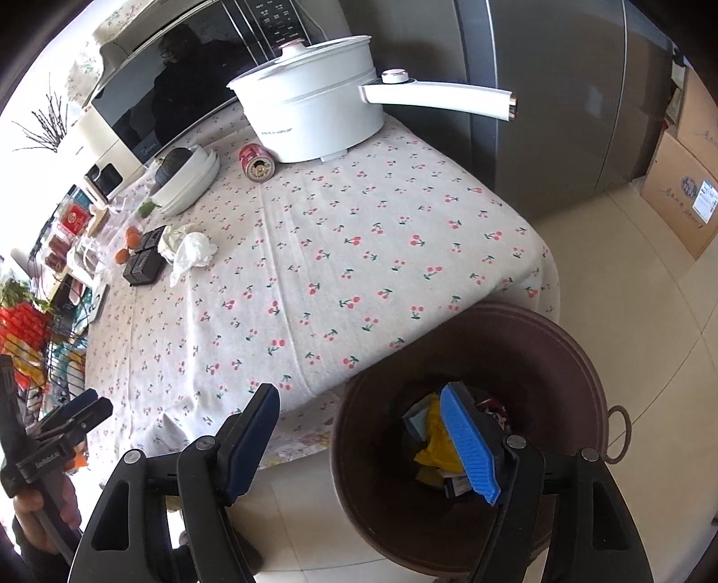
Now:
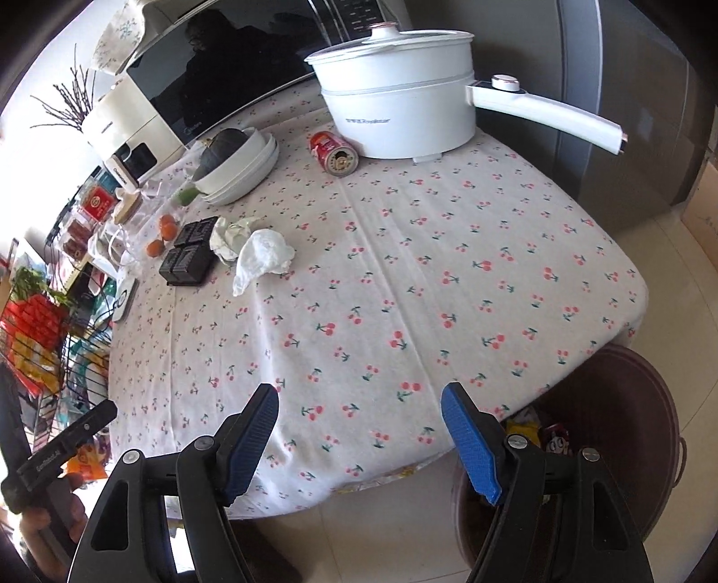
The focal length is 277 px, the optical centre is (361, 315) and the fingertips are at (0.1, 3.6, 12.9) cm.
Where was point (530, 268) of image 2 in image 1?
[398, 237]
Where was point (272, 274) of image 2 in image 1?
[197, 267]
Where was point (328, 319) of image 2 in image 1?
[231, 297]
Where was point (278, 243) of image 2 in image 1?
[201, 242]
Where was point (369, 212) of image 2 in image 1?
[274, 209]
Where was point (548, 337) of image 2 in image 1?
[403, 295]
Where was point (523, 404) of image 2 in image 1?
[373, 357]
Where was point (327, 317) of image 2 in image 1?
[230, 296]
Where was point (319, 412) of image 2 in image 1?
[217, 368]
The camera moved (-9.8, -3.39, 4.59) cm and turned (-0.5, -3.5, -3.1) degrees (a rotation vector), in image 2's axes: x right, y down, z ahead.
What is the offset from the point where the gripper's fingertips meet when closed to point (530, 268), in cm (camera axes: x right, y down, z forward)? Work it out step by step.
Same point in image 1: (398, 237)
Lens distortion: too large to triangulate
Depth: about 21.6 cm
Right of the camera: about 15.5 cm
Down from the camera: about -4.3 cm
From the fingertips = (right, down, depth) - fingertips = (15.5, -4.3, 21.6) - (0.1, 3.6, 12.9) = (15.4, -7.9, 8.7) cm
Between the fingers? no
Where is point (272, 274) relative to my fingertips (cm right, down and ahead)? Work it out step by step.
Same point in image 1: (197, 267)
Lens distortion: too large to triangulate
Depth: about 29.8 cm
Right of the camera: about -10.0 cm
Down from the camera: about -4.7 cm
From the fingertips = (right, down, depth) - fingertips = (-10.0, -4.7, 29.8) - (0.1, 3.6, 12.9) = (-10.1, -8.3, 16.9) cm
Between the fingers? no
